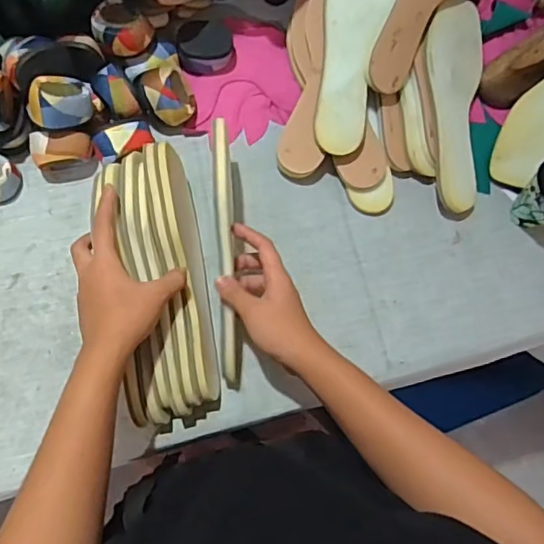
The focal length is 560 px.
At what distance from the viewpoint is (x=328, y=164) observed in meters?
0.618

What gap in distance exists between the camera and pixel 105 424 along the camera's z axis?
0.399 m

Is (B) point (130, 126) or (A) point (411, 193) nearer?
(B) point (130, 126)

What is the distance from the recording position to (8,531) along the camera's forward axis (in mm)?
340

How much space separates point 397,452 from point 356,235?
258 mm

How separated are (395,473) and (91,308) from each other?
26.8 centimetres

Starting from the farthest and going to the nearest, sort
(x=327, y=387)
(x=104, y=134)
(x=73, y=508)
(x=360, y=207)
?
(x=360, y=207), (x=104, y=134), (x=327, y=387), (x=73, y=508)

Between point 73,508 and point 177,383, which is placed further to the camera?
point 177,383

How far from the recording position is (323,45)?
0.589 meters

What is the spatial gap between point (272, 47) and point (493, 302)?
375mm

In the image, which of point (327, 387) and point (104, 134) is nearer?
point (327, 387)

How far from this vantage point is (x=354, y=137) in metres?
0.584

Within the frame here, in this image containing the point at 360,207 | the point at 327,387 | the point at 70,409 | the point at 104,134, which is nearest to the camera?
the point at 70,409

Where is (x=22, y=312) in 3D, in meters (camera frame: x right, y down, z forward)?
(-0.251, 0.041, 0.548)

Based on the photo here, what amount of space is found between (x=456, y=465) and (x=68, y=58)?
0.501 meters

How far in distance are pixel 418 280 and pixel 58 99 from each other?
0.409 m

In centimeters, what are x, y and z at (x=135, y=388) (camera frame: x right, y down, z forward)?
(-12.2, 10.4, 49.5)

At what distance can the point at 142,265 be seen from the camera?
1.630 feet

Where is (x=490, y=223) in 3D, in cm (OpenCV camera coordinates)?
(23.7, -5.4, 62.5)

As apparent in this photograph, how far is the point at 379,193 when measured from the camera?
2.003ft

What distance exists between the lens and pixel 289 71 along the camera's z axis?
24.88 inches

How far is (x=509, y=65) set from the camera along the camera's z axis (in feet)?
1.987

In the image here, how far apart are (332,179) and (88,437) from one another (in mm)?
377
